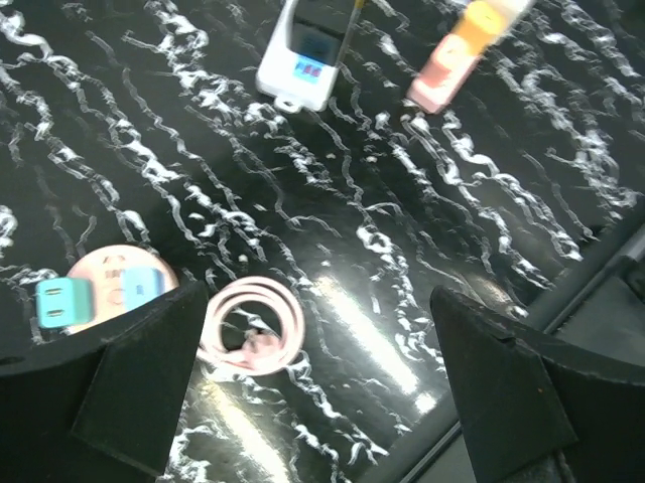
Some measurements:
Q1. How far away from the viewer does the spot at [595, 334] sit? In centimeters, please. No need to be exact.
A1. 47

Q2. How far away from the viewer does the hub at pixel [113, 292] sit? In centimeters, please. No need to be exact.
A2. 37

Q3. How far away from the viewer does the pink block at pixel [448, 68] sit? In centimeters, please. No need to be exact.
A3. 42

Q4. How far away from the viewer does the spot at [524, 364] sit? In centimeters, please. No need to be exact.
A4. 8

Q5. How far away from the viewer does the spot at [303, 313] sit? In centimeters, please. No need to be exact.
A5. 42

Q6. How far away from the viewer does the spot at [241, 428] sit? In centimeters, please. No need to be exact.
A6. 40

